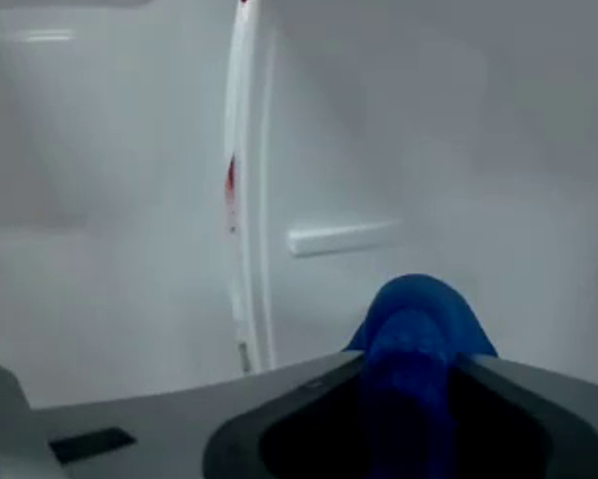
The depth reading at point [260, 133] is 14.5 cm.
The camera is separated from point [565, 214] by 12.2 cm.
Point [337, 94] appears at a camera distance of 14.3 cm.
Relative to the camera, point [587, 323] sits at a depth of 11.5 cm.
